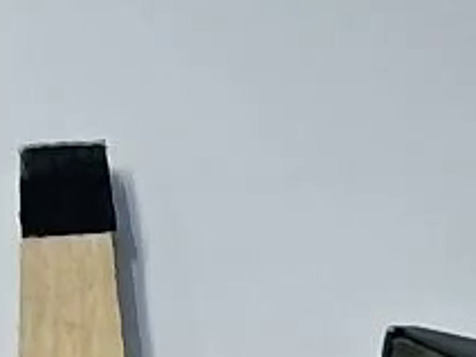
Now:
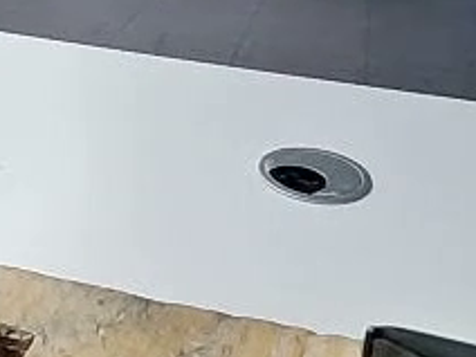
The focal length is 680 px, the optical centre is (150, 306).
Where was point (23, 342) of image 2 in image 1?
out of view
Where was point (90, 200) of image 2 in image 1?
out of view
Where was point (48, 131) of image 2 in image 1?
out of view
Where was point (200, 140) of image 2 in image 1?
out of view
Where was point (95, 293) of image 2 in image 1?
out of view
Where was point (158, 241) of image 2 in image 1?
out of view
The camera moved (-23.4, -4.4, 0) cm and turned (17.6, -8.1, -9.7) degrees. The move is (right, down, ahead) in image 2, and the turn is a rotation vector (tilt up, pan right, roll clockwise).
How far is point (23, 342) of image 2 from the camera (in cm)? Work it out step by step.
Match in image 1: out of view, so can't triangulate
Estimated depth ≈ 21.6 cm
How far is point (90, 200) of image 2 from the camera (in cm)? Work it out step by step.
Match in image 1: out of view, so can't triangulate
Estimated depth ≈ 32.9 cm
